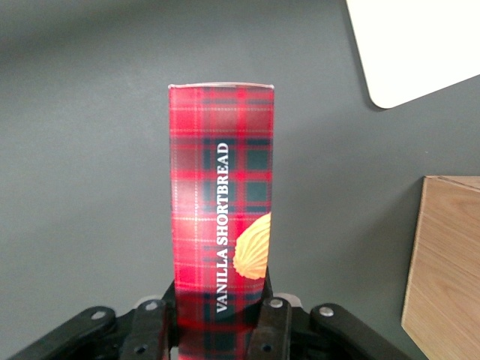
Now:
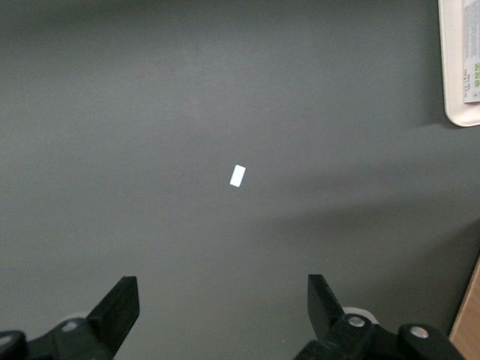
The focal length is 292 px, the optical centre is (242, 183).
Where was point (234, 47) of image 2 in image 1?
[173, 66]
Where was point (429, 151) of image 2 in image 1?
[362, 132]
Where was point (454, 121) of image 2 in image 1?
[377, 104]
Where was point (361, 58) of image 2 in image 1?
[290, 60]
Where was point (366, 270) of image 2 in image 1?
[329, 245]
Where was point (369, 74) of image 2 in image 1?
[300, 73]
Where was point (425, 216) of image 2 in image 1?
[369, 188]
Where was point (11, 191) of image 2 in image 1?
out of view
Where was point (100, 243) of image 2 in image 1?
[77, 275]
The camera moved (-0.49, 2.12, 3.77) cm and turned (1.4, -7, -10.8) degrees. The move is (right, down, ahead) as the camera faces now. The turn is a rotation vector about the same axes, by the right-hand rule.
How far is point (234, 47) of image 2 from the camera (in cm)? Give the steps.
In image 1: (173, 66)
Lens distortion: small
Corrected for the turn = (173, 66) rotated by (-1.4, 7, 10.8) degrees = (232, 69)
Disparity in y = 69 - 47 = 22 px
Pixels from centre = 69 - 183 = -114 px
Depth = (focal length * move down - pixels from centre * move ahead) / disparity = (292 * 2.12 - (-114) * 3.77) / 22 = (619.04 - (-429.78)) / 22 = 1048.82 / 22 = 47.7 cm
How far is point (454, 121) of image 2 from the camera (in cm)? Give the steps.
In image 1: (377, 104)
Lens distortion: small
Corrected for the turn = (377, 104) rotated by (-1.4, 7, 10.8) degrees = (435, 138)
Disparity in x = 435 - 454 = -19 px
Pixels from centre = 435 - 242 = 193 px
Depth = (focal length * move right - pixels from centre * move ahead) / disparity = (292 * (-0.49) - 193 * 3.77) / (-19) = (-143.08 - 727.61) / (-19) = -870.69 / (-19) = 45.8 cm
